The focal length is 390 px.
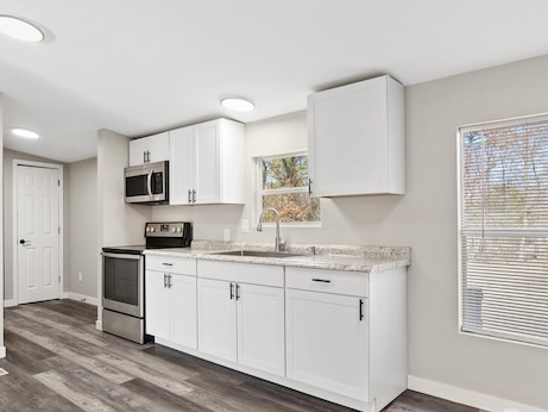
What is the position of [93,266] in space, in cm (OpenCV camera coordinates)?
(-268, 89, 554)

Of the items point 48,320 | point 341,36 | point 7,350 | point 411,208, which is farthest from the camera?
point 48,320

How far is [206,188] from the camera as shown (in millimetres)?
3765

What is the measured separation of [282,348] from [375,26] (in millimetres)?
2105

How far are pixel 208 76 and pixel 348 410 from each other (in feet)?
8.37

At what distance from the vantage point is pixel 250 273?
2.90 metres

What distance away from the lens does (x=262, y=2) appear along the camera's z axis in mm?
2148

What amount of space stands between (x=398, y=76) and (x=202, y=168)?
1.93 m

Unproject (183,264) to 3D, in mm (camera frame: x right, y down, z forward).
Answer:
(-809, 527, 3397)

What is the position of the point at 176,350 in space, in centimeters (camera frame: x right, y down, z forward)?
(-93, 137, 356)

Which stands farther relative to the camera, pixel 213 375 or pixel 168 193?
pixel 168 193

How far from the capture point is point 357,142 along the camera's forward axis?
2.77m

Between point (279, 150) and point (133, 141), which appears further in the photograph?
point (133, 141)

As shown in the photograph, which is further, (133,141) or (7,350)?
(133,141)

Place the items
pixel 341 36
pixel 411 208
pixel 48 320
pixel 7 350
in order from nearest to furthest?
pixel 341 36 → pixel 411 208 → pixel 7 350 → pixel 48 320

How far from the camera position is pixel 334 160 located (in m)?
2.87

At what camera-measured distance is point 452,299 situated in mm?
2666

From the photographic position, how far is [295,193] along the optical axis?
3542 mm

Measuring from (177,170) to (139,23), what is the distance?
1.83m

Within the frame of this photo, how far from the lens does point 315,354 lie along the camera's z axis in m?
2.54

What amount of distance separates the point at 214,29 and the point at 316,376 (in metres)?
2.30

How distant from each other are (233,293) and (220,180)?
1.15 meters

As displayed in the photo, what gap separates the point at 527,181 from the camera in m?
2.46
